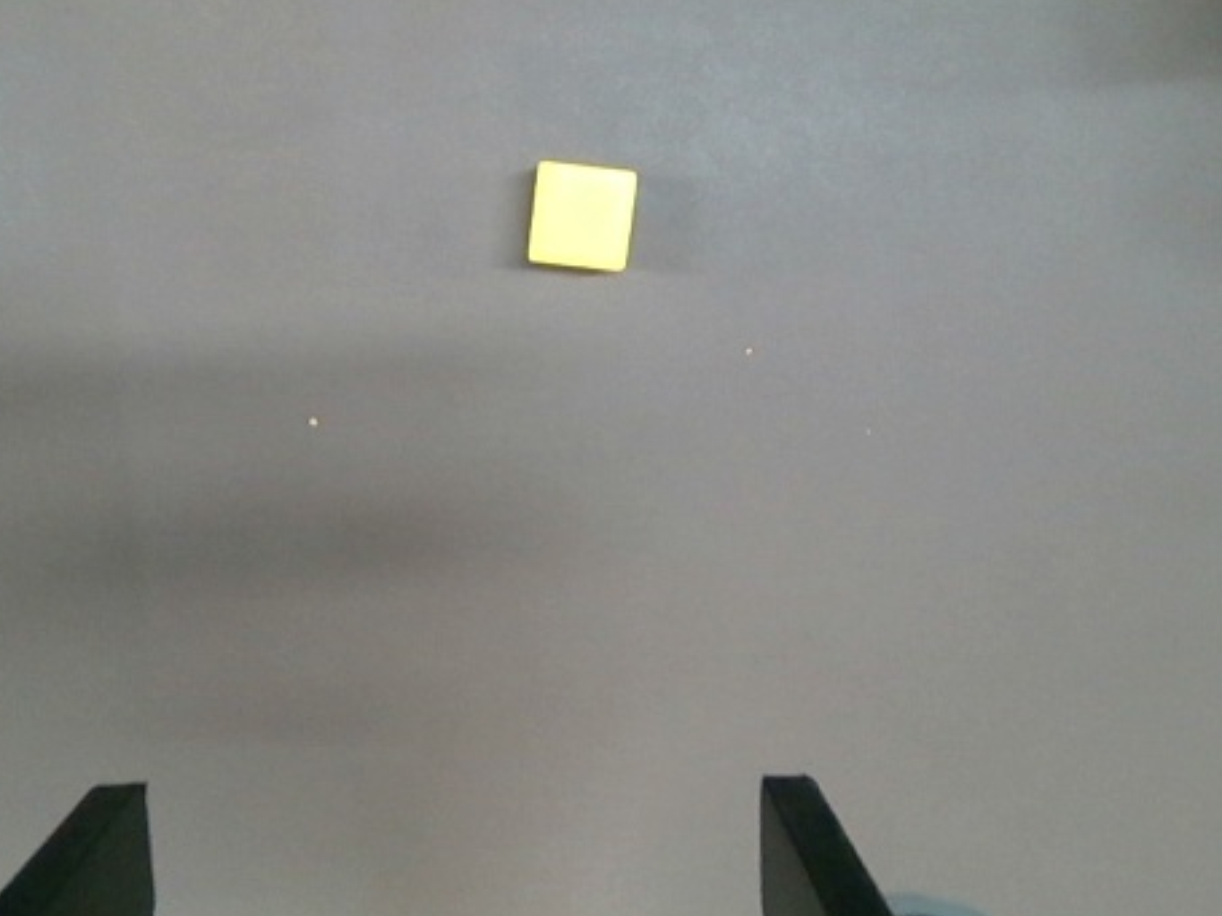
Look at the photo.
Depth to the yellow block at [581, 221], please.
Around 52.3cm

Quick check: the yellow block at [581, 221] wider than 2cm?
Yes

